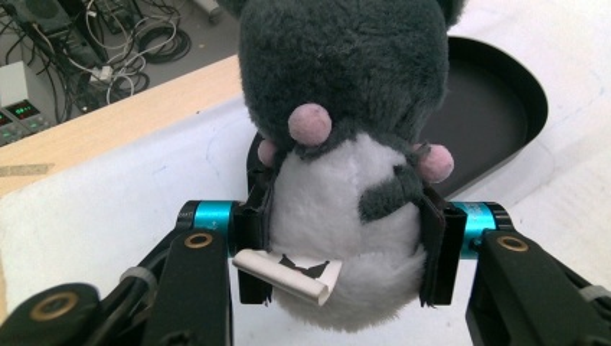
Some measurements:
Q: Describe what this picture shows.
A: A robot gripper with black jaws holds a dark grey and white plush animal above a white-covered table, with a black pan behind it and tangled cables on the floor.
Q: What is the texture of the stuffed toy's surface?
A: It is soft and fuzzy, like short plush fur.
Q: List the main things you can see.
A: plush toy, gripper jaws, black pan, table, cables
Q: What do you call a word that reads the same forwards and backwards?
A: a palindrome
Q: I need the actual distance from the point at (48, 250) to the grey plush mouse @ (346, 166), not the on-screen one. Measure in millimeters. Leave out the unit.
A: 301
